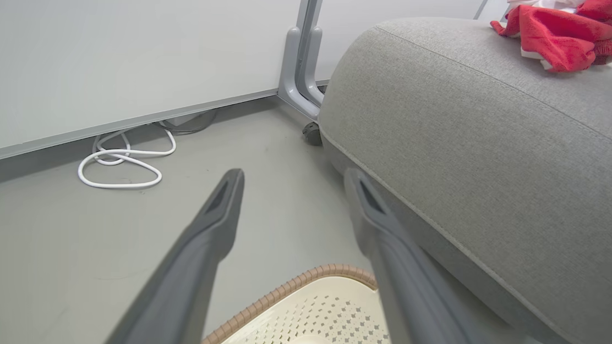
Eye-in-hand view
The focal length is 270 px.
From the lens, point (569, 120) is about 28 centimetres away.
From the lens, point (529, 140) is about 30 centimetres away.
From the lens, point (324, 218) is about 54 centimetres away.
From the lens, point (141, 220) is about 46 centimetres away.
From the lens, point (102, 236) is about 42 centimetres away.
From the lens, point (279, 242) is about 48 centimetres away.
